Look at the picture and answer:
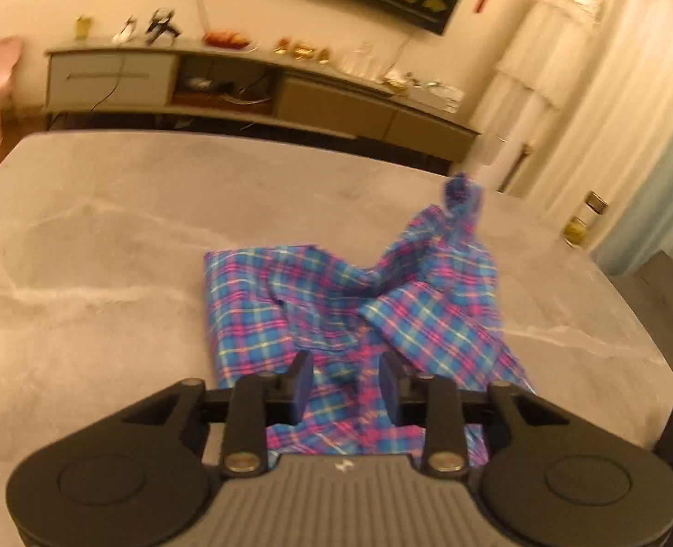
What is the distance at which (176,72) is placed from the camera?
1.126 metres

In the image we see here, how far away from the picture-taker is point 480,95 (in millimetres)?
1915

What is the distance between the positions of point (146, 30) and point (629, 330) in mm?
2021

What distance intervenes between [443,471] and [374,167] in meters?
0.594

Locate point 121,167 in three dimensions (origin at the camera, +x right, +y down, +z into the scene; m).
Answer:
(-0.277, -0.137, 0.363)

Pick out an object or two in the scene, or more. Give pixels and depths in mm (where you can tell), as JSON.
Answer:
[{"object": "long cabinet", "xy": [250, 92], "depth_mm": 1427}, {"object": "grey table", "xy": [112, 245], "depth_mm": 274}, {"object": "plaid shirt", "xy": [351, 299]}]

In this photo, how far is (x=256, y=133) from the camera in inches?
60.46

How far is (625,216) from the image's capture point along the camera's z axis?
1384mm

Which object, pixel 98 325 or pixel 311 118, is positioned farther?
pixel 311 118

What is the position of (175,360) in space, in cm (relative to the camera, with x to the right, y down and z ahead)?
(-11.5, 6.2, 22.1)

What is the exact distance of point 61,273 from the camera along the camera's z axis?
0.752 ft

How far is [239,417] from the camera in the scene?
7.4 centimetres

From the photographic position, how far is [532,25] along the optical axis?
135.4cm

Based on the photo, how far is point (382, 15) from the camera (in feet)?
4.634

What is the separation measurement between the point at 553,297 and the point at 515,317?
15.2 centimetres

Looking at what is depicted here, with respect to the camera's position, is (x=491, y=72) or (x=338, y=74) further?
(x=491, y=72)

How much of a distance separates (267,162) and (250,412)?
1.500 ft
